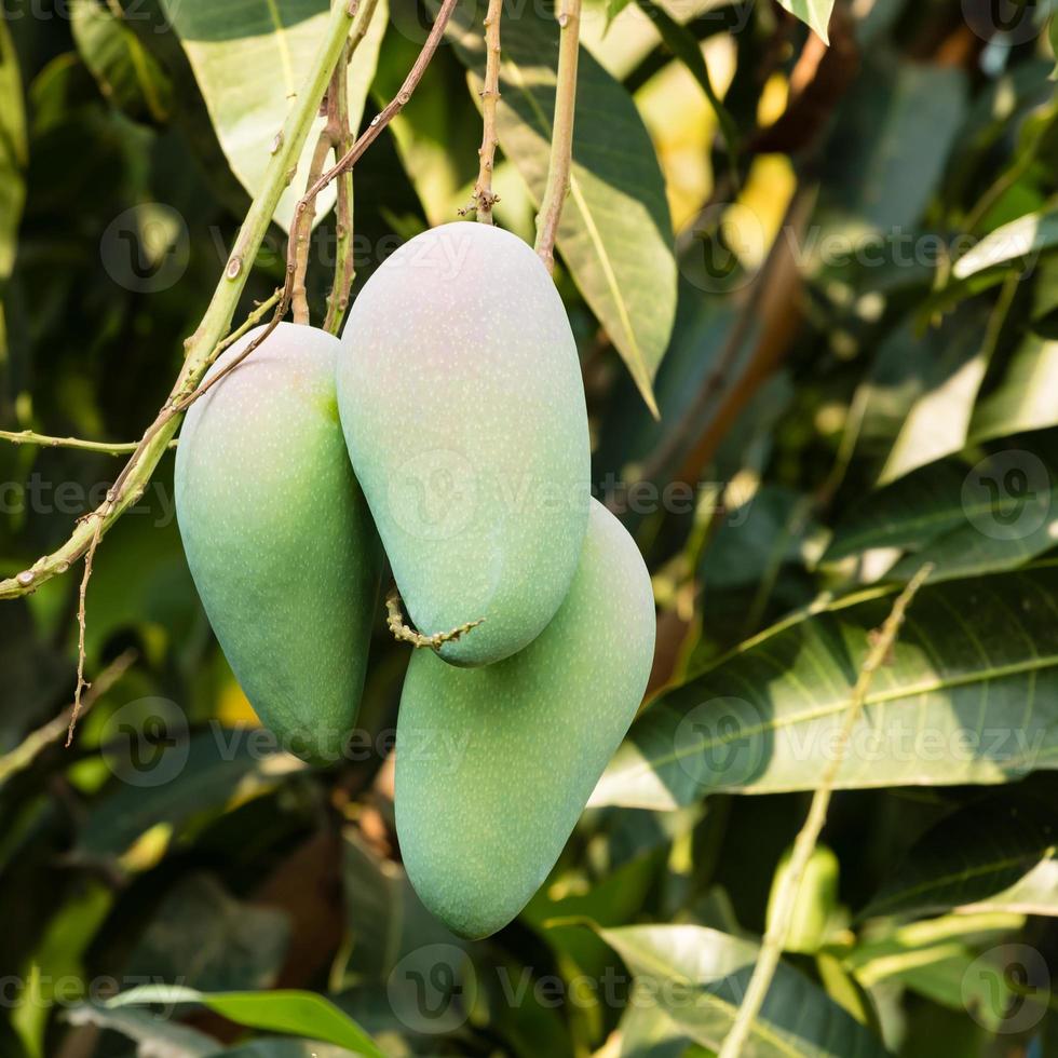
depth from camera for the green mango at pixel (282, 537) Roughly 66.0 centimetres
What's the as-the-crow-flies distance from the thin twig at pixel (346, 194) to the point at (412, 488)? Roughly 11.1 centimetres
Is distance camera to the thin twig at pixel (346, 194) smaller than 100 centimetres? Yes
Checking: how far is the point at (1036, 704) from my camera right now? Roughly 94.5 centimetres
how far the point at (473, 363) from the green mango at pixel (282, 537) Roughly 7.7 centimetres
